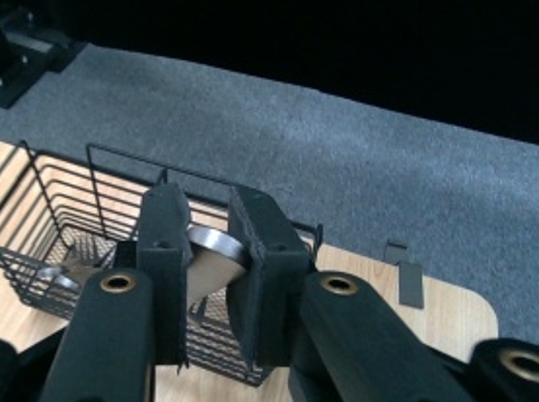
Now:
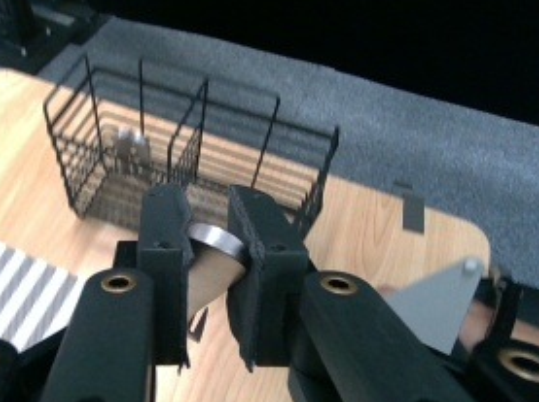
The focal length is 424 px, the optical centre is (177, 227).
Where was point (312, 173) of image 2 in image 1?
hidden
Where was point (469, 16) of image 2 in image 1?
[453, 37]
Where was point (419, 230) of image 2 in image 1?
[417, 304]
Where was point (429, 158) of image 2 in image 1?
[419, 177]
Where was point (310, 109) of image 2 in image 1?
[296, 131]
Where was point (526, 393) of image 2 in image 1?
on the gripper
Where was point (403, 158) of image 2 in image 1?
[393, 178]
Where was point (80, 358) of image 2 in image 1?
on the gripper
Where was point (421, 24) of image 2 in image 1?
[404, 45]
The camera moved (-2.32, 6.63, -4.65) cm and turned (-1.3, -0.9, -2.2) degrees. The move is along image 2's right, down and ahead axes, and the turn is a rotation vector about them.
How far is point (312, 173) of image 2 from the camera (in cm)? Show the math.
Match in image 1: hidden, so can't triangulate
Depth by eye ≈ 45.3 cm
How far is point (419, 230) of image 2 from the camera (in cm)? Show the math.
Match in image 1: (417, 304)
Lens distortion: small
Without the rotation = (417, 304) rotated by (1.3, 0.9, 2.2) degrees = (422, 304)
Disparity in y = 304 - 230 = 74 px
Pixels from centre = 304 - 227 = 77 px
Depth = (focal length · move down - pixels from centre · move ahead) / disparity = (424 · 6.63 - 77 · (-4.65)) / 74 = (2811.12 - (-358.05)) / 74 = 3169.17 / 74 = 42.8 cm
